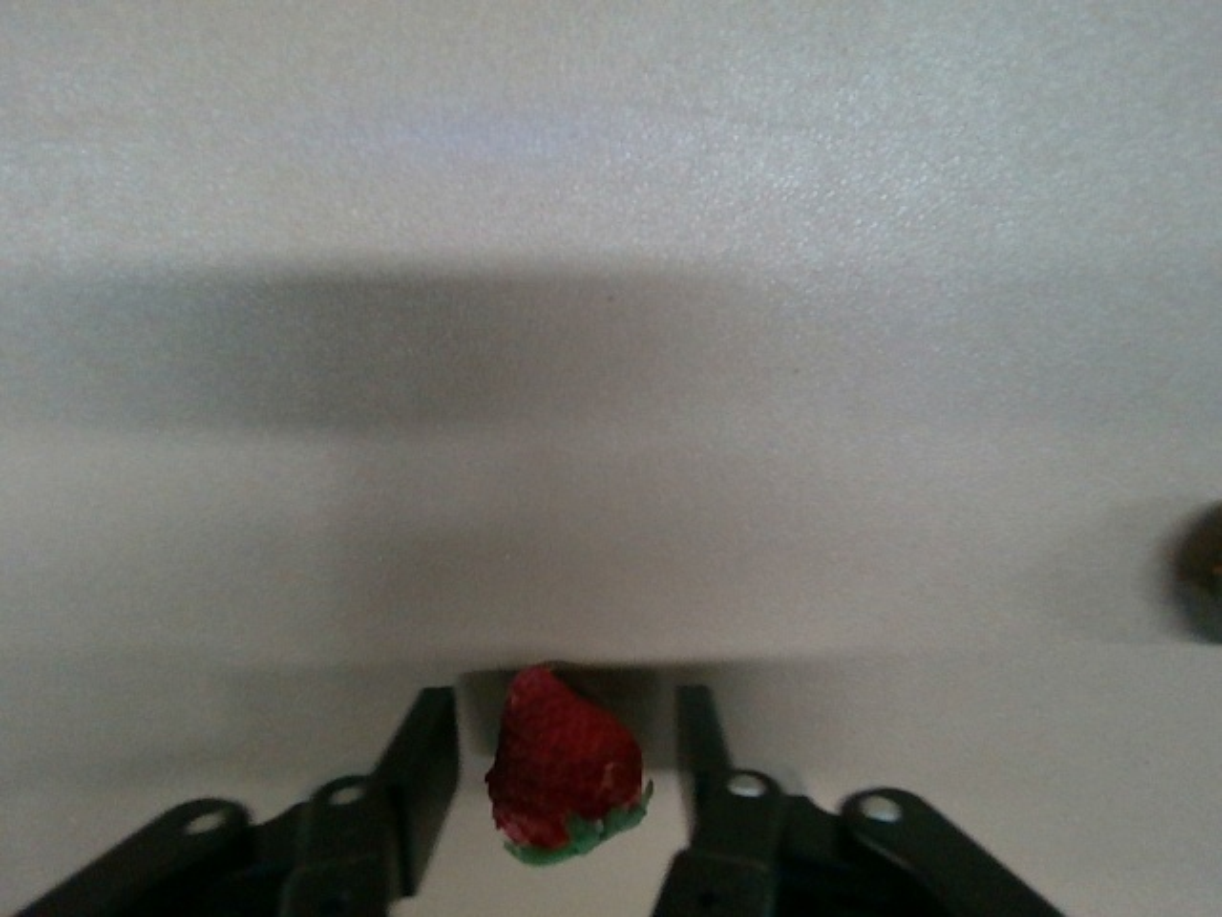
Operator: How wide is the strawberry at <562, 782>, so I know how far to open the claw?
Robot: Roughly 27 millimetres.
